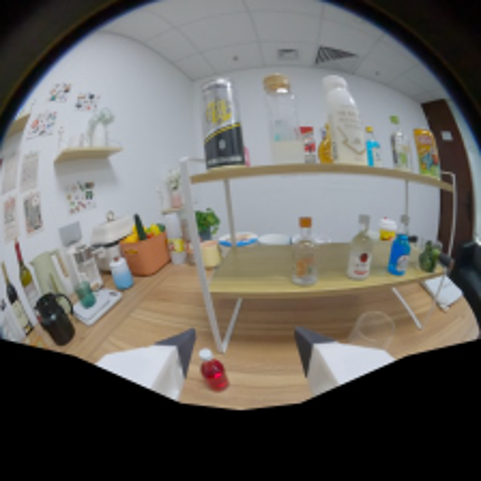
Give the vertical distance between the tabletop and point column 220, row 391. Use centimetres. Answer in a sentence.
Point column 220, row 391 is 0.0 centimeters above the tabletop.
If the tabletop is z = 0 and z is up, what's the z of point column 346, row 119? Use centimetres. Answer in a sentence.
Measured up from the tabletop, point column 346, row 119 is at 39.4 centimeters.
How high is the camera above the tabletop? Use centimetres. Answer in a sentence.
The lens's height over the tabletop is 31.2 centimeters.
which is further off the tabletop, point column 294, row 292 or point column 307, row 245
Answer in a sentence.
Of point column 294, row 292 and point column 307, row 245, point column 307, row 245 is higher.
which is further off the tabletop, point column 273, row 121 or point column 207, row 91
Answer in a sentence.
The one that's higher is point column 207, row 91.
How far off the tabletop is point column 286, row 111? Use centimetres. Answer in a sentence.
Relative to the tabletop, the height of point column 286, row 111 is 40.4 centimeters.
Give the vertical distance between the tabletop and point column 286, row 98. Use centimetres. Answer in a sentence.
Relative to the tabletop, the height of point column 286, row 98 is 42.7 centimeters.
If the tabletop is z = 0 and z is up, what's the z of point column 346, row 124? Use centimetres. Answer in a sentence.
Point column 346, row 124 is 38.5 centimeters above the tabletop.
